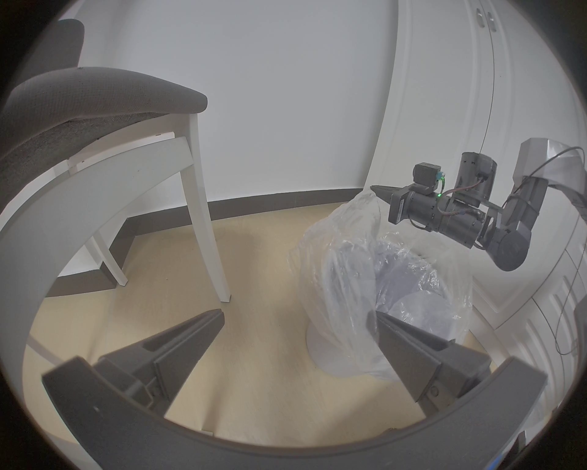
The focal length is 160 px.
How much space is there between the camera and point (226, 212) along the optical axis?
26.77 inches

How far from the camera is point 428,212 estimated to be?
7.92 inches

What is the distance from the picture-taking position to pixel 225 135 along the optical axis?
498 millimetres

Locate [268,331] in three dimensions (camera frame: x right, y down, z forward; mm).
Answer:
(-60, 230, 344)

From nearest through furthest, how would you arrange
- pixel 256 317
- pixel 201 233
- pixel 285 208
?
pixel 201 233 < pixel 256 317 < pixel 285 208

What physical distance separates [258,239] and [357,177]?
735mm

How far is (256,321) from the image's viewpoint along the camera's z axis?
361 millimetres

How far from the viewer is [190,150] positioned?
171mm

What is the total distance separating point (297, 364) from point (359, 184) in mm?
1016

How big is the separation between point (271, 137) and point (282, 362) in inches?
29.15

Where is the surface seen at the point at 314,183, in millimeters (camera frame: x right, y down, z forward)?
(113, -278, 813)

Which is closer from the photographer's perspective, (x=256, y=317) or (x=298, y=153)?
(x=256, y=317)

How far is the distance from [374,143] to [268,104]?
26.67 inches

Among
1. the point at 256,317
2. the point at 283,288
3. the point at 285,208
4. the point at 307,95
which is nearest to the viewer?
the point at 256,317

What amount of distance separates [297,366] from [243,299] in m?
0.220

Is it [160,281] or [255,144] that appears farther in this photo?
[255,144]

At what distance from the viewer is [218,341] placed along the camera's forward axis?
303 millimetres

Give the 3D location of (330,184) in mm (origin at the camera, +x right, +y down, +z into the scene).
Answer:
(211, -296, 862)

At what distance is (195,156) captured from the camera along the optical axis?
0.599 feet

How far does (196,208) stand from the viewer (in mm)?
224

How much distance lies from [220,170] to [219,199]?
0.127 meters

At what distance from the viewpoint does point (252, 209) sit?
28.82 inches

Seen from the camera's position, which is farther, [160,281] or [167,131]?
[160,281]
